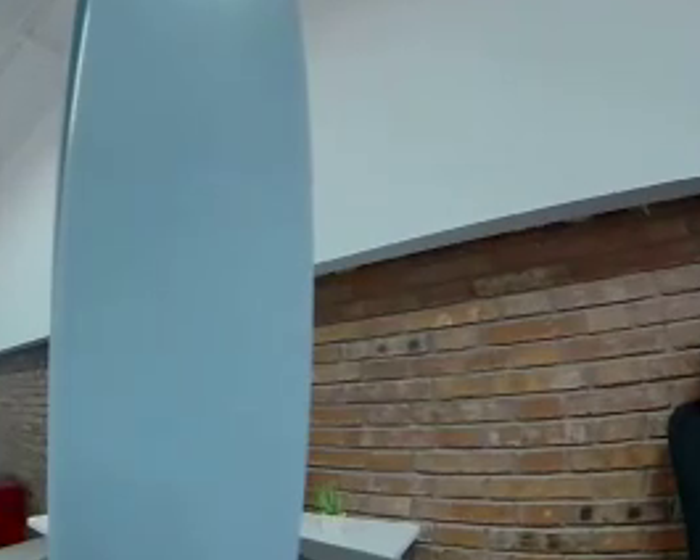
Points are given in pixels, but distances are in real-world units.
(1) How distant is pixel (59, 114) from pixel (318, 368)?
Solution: 2.465 m
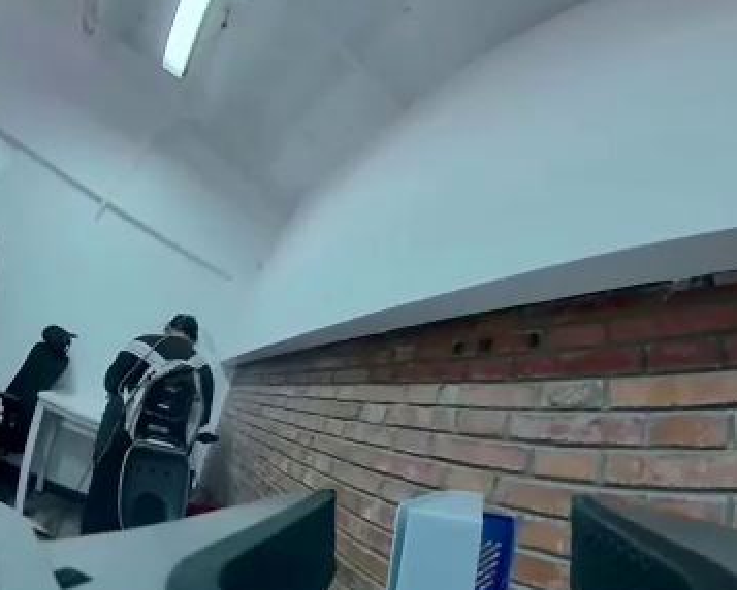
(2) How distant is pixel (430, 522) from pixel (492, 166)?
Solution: 0.805 m
